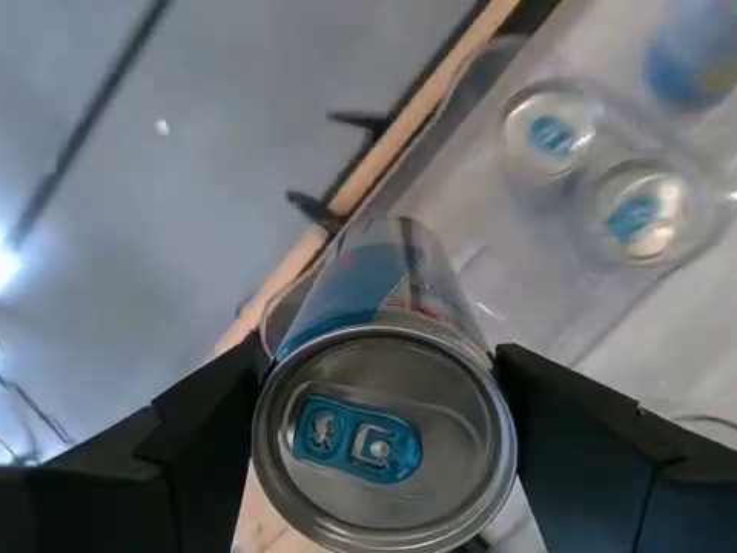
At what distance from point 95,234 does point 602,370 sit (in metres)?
1.331

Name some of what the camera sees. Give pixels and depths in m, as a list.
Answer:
- blue can (376, 415): 0.087 m

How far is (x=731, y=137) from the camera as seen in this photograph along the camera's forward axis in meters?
0.347

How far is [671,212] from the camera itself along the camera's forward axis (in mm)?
358

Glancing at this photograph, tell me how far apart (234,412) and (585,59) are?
396mm

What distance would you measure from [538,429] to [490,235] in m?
0.325

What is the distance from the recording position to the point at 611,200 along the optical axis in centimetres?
37.0

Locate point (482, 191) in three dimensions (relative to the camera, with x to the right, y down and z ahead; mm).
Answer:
(90, -67, 400)

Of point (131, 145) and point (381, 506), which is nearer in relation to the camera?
point (381, 506)

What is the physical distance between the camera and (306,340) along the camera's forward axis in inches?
3.37

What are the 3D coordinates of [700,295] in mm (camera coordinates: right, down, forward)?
(228, 13, 351)

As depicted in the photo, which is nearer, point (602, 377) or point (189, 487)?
point (189, 487)

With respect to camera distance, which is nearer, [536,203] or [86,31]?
[536,203]

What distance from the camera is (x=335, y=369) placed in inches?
3.42

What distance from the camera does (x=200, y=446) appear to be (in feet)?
0.212

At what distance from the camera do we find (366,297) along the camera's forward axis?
10.0 centimetres

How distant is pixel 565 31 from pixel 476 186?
0.131 m

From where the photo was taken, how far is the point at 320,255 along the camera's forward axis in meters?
0.435
